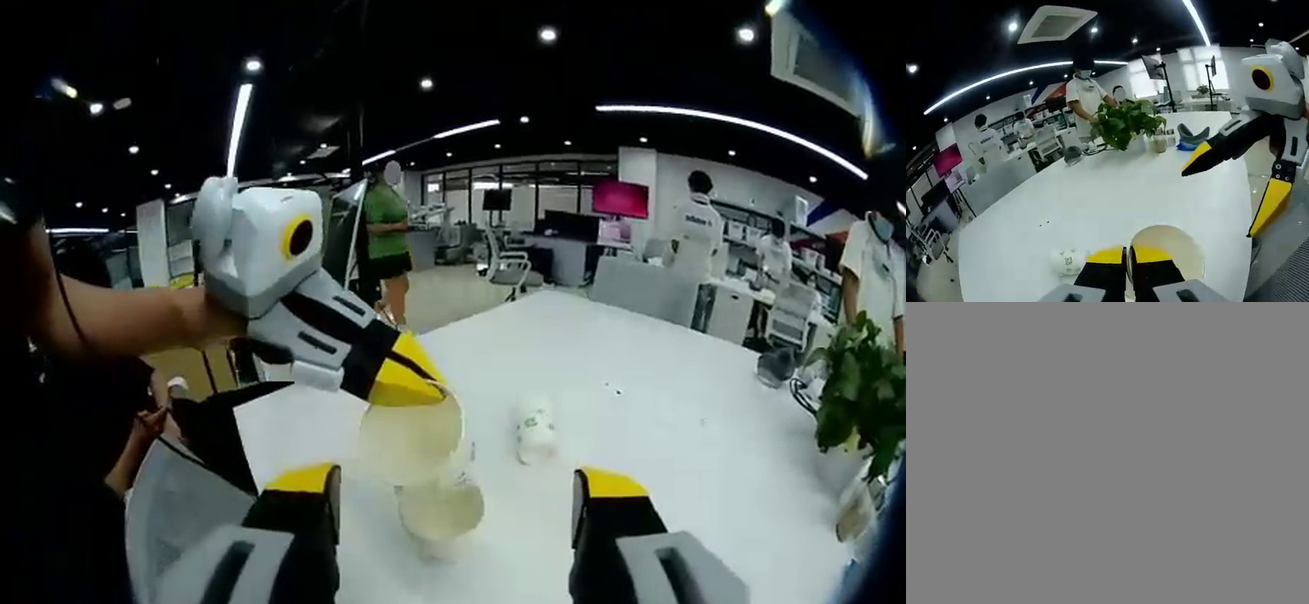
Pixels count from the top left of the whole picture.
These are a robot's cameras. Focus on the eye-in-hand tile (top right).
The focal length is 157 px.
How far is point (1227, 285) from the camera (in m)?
0.190
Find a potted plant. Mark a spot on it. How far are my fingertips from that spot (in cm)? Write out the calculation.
Where the fingertips would meet: pixel (1122, 232), depth ~ 12.4 cm
Potted plant: pixel (1126, 125), depth ~ 72.4 cm
Ahead = object depth - fingertip depth = 72.4 - 12.4 = 60.0 cm
Right of the fingertips ~ 0.4 cm
Down from the fingertips ~ -27.2 cm
Distance = sqrt(ahead**2 + right**2 + down**2) = sqrt(60.0**2 + 0.4**2 + (-27.2)**2) = 65.9 cm
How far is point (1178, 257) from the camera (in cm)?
11.5
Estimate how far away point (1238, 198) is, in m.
0.378
